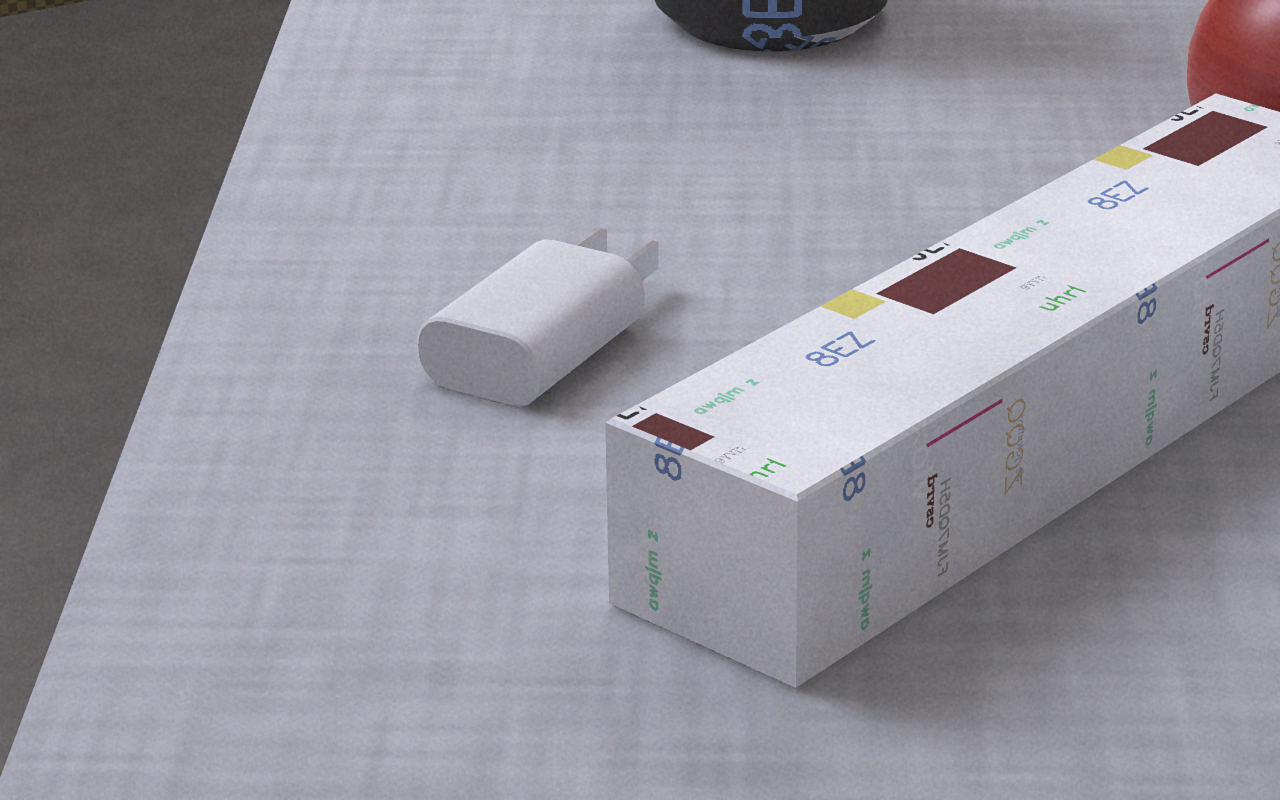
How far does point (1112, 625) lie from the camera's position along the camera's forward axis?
1.936 ft

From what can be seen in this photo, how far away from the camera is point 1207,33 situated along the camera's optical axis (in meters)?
0.73

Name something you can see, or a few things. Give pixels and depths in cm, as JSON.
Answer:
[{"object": "box", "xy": [952, 400], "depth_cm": 58.4}]

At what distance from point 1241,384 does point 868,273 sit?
0.09 metres

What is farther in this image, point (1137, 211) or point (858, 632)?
point (1137, 211)

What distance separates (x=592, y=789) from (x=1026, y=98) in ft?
1.01

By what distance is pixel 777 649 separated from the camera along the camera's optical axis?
0.57 metres

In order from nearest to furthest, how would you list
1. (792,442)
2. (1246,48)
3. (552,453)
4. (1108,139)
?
(792,442), (552,453), (1246,48), (1108,139)

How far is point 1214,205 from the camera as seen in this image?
65.5cm

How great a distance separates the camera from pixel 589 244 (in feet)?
2.32

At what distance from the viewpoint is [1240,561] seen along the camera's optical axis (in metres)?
0.61

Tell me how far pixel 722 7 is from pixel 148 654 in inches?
11.69

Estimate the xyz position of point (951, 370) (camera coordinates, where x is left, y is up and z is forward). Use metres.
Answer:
(-0.056, 0.005, 0.595)

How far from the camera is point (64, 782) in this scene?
551 mm

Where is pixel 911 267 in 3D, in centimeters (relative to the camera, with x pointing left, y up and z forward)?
(-5.2, 2.5, 63.2)

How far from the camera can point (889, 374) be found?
593 mm

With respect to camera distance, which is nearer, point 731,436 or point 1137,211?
point 731,436

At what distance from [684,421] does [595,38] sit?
0.28 meters
